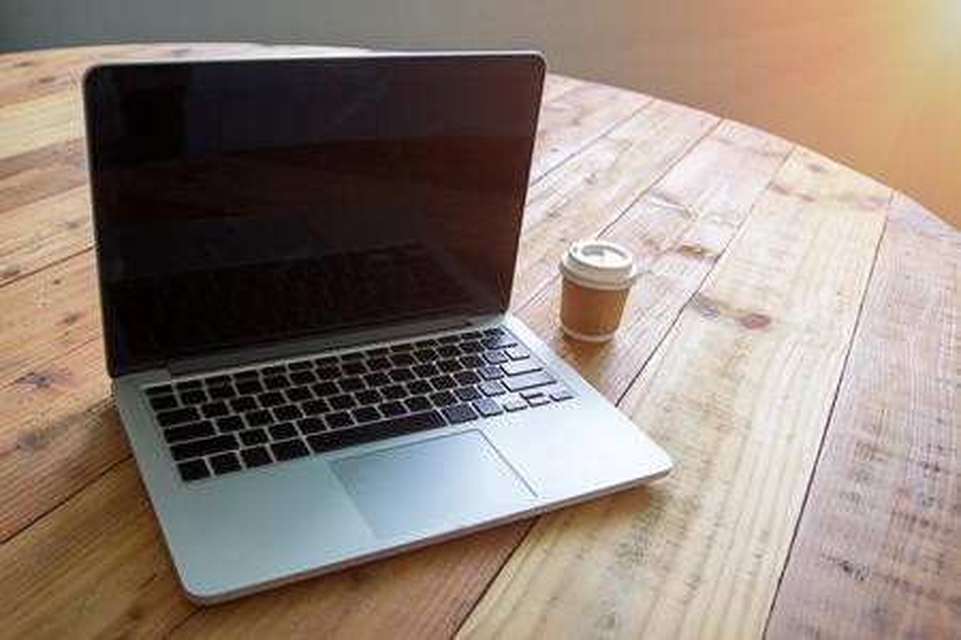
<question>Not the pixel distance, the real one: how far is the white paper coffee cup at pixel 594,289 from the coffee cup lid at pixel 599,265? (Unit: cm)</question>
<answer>1.9 cm</answer>
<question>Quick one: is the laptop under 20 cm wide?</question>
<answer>no</answer>
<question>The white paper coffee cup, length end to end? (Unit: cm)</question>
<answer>7.8 cm</answer>
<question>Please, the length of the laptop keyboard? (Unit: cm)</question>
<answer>27.0 cm</answer>
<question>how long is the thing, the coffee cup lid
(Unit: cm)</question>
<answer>5.9 cm</answer>
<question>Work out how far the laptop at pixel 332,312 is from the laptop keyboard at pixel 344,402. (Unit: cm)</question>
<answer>8.1 cm</answer>
